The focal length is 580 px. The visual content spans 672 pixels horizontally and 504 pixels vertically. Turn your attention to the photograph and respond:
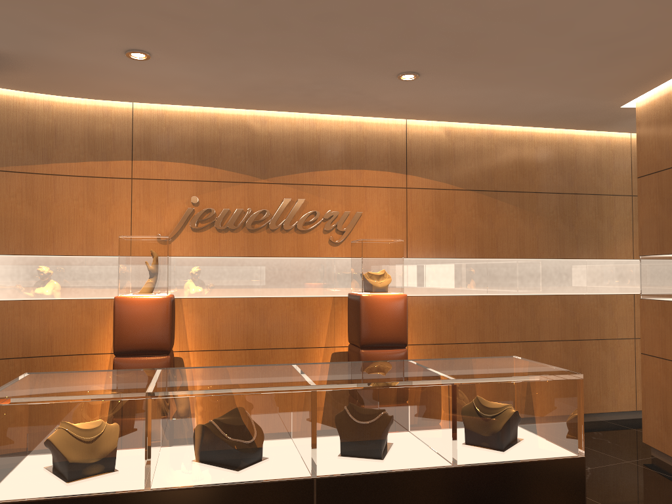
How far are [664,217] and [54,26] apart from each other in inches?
199

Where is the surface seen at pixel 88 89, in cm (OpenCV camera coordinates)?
(-219, -143, 514)

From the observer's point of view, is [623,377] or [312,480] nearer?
[312,480]

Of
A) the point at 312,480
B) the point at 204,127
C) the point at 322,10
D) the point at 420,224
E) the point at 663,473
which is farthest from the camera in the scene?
the point at 420,224

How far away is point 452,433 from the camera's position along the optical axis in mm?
2513

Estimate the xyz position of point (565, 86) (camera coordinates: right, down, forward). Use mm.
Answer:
(1998, -1438, 5071)

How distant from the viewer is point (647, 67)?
15.1 feet

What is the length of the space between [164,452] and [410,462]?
1010mm

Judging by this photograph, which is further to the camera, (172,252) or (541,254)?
(541,254)

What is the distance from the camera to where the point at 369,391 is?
2439 millimetres

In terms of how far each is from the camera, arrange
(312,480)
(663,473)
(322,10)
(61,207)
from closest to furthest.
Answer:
(312,480) < (322,10) < (663,473) < (61,207)

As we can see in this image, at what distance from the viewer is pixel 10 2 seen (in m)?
3.50

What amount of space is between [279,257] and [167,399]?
3.66 metres

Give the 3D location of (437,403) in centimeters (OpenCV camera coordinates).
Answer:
(44, 65, 250)

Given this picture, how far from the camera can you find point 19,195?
17.2 ft

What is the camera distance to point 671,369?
16.5ft

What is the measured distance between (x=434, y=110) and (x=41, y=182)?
12.4ft

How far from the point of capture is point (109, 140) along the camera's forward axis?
5554 mm

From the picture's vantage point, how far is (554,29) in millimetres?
3885

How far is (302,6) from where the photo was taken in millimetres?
3544

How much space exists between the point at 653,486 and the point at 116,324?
4485 mm

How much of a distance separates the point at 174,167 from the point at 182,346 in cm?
174

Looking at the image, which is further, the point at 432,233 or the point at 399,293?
the point at 432,233
